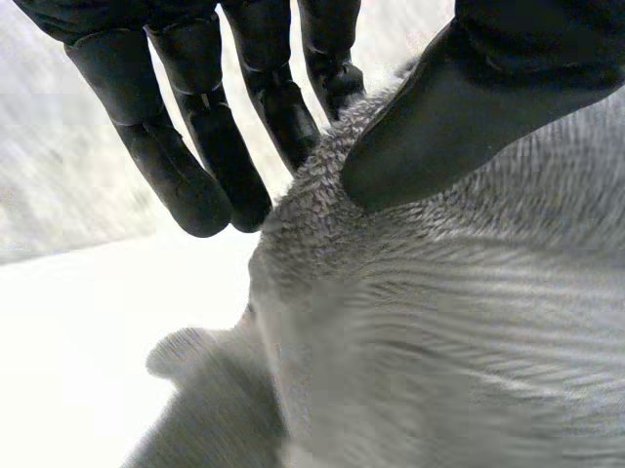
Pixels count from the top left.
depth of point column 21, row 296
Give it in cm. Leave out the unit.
43.3
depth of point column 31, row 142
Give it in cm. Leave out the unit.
53.2
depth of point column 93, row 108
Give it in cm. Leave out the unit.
57.7
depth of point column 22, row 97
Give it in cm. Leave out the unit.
51.7
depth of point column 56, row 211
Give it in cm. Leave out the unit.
56.7
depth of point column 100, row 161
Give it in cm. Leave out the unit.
59.7
